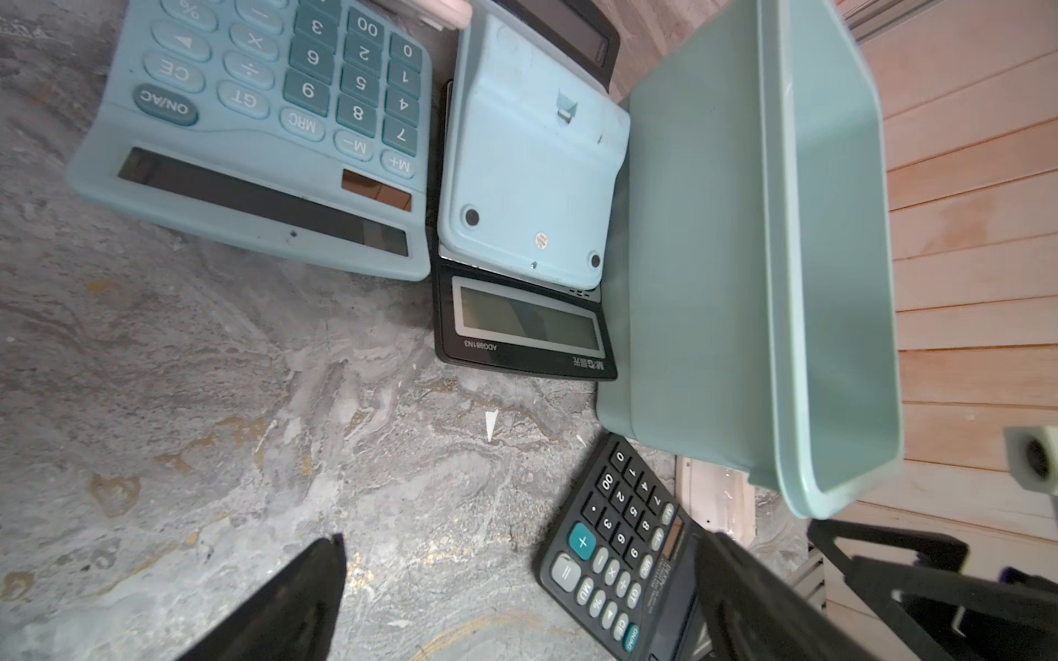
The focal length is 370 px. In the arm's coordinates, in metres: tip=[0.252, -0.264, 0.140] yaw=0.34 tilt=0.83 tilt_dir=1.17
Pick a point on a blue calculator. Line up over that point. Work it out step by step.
Blue calculator: pixel (246, 172)
Where the gripper would land: (378, 463)
Gap right in the image ≈ -0.063 m
Gap up in the image ≈ 0.118 m
Image right, in the arm's axes = (cos(yaw), sin(yaw)) = (cos(0.34), sin(0.34)) = (0.943, 0.333)
Image up, in the arm's axes = (-sin(yaw), cos(yaw)) = (-0.333, 0.943)
Move = gap right · image right + gap up · image up = -0.063 · (0.943, 0.333) + 0.118 · (-0.333, 0.943) = (-0.099, 0.090) m
Goal = tip + move = (0.252, -0.264) + (-0.099, 0.090) = (0.153, -0.174) m
Length of the move = √((-0.099)² + 0.090²) = 0.134 m
Lined up before moving (within 0.02 m)? 0.134 ≥ 0.02, so no
